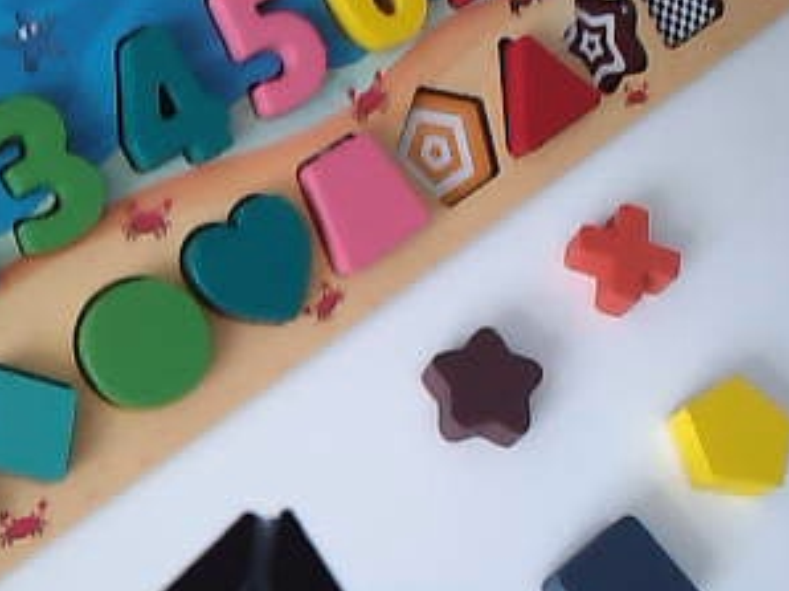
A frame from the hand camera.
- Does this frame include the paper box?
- Nope
- Find a yellow pentagon. Give the pixel, then the depth in cm.
- (734,435), 36.3 cm
